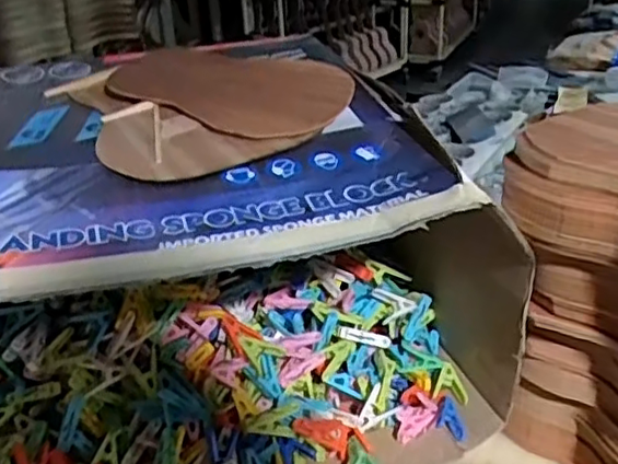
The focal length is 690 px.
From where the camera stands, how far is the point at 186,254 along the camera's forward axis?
51.2 centimetres

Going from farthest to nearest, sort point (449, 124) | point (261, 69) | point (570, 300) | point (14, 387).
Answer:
point (449, 124)
point (261, 69)
point (14, 387)
point (570, 300)

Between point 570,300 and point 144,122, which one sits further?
point 144,122

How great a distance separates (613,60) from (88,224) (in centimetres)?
214.5

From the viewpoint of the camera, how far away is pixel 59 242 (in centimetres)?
52.3

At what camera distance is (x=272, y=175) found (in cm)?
62.0

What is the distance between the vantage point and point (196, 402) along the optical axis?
678mm

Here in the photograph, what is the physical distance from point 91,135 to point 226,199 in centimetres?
17.5

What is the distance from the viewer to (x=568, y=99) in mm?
1781

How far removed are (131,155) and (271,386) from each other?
0.279 metres

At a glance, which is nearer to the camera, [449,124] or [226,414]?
[226,414]

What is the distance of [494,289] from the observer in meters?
0.644

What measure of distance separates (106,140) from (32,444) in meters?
0.297

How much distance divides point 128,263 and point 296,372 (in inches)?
11.79

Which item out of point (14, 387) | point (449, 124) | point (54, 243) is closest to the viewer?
point (54, 243)

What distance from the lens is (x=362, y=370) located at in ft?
2.489

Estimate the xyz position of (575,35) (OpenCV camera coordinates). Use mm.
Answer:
(968, -712, 2515)

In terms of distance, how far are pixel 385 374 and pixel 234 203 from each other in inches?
11.28

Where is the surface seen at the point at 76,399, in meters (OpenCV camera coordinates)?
(-0.224, 0.162, 0.666)

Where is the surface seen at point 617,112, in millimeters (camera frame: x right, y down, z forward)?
(292, -114, 658)

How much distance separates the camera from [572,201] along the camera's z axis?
1.812ft

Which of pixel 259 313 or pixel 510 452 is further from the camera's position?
pixel 259 313

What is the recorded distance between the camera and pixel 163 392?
2.208 feet
